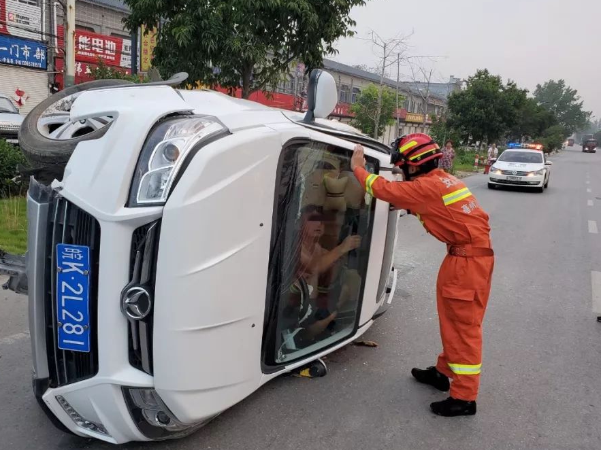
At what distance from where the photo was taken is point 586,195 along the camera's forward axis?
57.9 feet

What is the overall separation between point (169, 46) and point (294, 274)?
6.54m

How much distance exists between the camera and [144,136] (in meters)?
2.25

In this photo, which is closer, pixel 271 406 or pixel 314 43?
pixel 271 406

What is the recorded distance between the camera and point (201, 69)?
875cm

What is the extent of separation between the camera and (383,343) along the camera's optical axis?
14.1ft

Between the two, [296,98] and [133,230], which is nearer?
[133,230]

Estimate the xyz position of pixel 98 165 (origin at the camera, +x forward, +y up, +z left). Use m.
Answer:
(2.23, 0.25, 0.85)

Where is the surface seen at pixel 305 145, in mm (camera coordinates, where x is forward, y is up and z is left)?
(2848, 420, -28)

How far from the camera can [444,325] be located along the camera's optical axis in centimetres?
334

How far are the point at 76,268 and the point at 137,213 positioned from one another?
1.28 ft

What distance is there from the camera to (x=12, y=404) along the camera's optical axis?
9.95 feet

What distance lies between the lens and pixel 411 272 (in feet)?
21.6

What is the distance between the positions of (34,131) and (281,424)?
2081 mm

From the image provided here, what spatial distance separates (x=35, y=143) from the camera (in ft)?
8.63

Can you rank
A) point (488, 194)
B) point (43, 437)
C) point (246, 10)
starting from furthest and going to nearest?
point (488, 194) > point (246, 10) > point (43, 437)

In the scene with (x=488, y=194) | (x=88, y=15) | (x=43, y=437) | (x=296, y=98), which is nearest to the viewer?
(x=43, y=437)

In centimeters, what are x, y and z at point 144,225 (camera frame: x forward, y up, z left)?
(220, 0, 65)

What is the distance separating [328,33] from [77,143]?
711cm

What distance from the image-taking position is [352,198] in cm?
348

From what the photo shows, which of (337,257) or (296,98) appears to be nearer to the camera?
(337,257)

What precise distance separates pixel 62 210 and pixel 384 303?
9.19 feet

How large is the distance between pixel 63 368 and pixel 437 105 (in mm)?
62063
